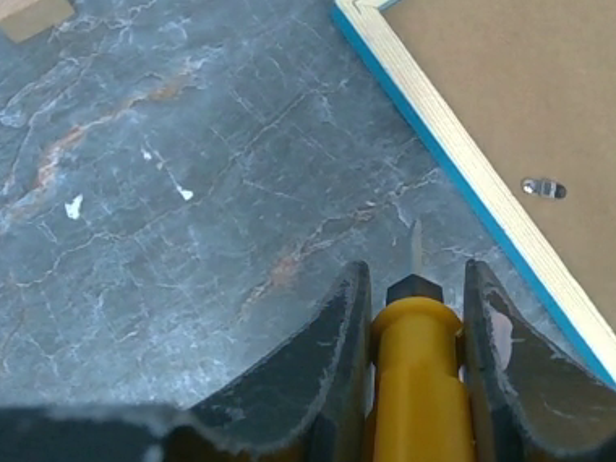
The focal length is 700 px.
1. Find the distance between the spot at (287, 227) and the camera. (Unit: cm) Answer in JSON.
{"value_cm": 33.8}
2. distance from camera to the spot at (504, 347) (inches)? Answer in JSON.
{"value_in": 3.7}
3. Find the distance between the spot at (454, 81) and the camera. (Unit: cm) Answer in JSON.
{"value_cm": 33.7}
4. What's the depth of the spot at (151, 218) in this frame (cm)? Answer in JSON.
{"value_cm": 33.4}
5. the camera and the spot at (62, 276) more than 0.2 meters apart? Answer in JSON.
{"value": true}
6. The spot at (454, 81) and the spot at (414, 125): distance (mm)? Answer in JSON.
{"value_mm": 30}
